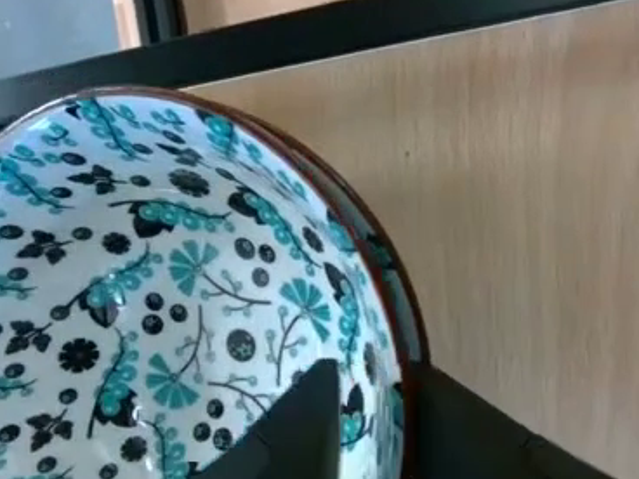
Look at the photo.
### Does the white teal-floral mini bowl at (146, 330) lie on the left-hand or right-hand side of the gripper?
left

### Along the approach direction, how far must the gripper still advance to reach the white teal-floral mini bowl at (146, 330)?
approximately 0.041 metres

